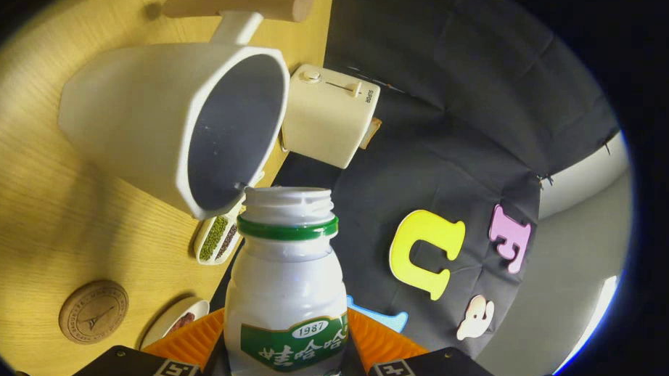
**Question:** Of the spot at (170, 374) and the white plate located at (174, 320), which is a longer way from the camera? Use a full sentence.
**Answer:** For the spot at (170, 374) versus the white plate located at (174, 320), the deeper object is the white plate located at (174, 320).

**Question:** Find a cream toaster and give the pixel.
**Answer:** (330, 115)

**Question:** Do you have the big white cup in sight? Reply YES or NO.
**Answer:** YES

